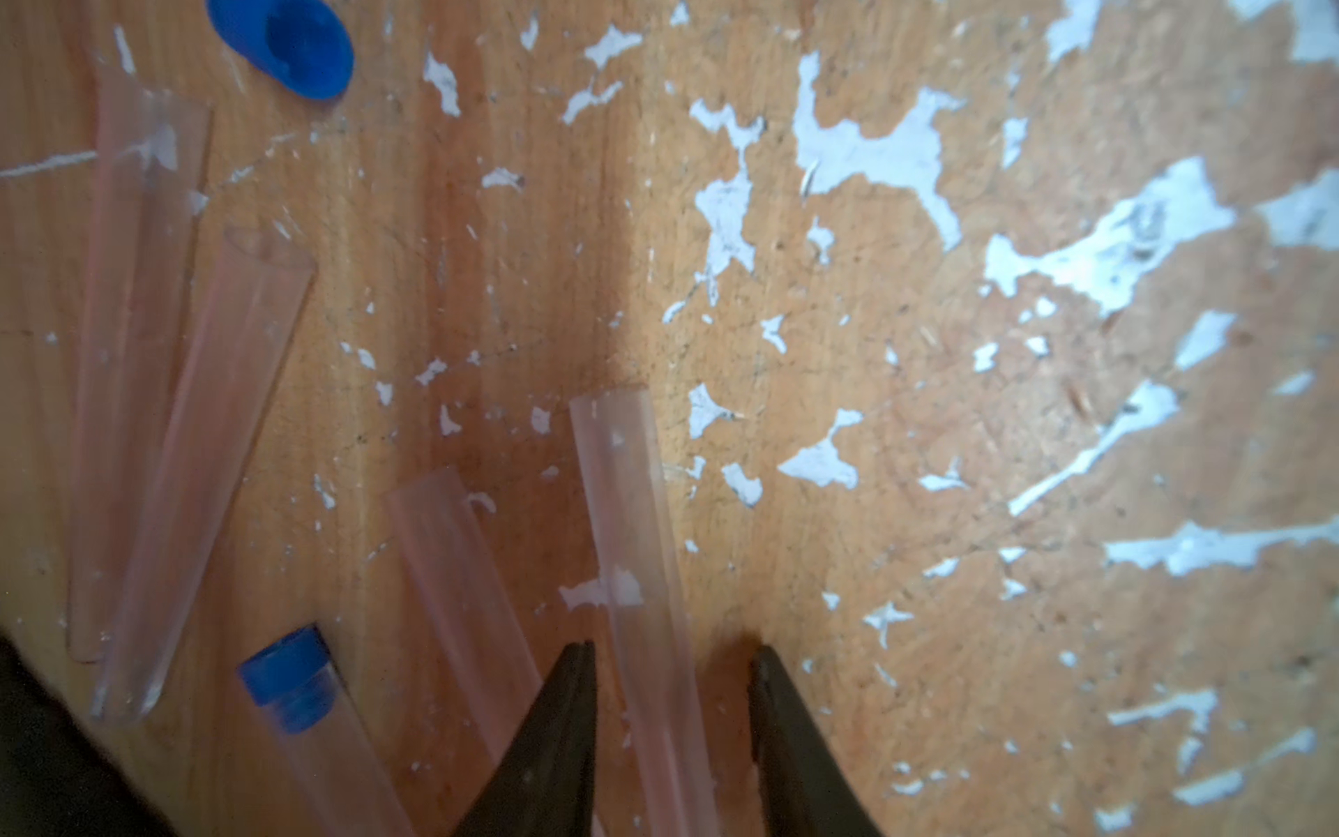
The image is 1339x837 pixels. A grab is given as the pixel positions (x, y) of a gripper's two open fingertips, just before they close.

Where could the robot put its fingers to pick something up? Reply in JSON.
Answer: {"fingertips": [[230, 564], [394, 774]]}

